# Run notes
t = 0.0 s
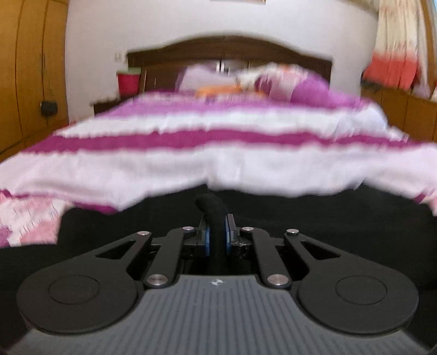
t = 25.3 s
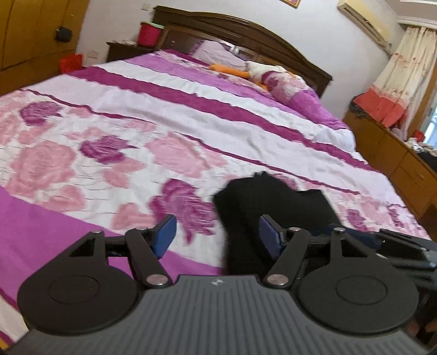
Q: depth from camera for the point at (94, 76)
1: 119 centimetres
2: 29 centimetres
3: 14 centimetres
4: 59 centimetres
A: 4
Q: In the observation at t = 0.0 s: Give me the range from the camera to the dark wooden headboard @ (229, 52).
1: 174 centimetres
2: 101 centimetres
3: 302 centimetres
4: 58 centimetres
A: 1
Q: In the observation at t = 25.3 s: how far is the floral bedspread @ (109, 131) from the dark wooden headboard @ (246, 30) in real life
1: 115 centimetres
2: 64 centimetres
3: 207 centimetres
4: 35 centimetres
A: 3
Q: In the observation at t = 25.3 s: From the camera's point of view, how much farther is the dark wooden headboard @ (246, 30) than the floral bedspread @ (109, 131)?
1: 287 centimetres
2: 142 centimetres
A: 2
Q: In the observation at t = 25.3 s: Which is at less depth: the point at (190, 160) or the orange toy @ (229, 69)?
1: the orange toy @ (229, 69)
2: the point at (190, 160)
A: 2
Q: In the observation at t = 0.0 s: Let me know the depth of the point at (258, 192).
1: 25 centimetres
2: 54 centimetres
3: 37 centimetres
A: 1
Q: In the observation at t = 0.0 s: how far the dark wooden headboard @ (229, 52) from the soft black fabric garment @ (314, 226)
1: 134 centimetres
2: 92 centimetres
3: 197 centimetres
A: 3
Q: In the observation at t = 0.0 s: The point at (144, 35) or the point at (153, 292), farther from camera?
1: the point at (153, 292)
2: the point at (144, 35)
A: 2
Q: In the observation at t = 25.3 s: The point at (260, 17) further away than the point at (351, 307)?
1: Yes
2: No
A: 1
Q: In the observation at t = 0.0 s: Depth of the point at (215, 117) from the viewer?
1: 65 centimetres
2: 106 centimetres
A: 1
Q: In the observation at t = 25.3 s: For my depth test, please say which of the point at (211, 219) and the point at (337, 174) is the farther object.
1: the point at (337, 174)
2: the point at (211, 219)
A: 1
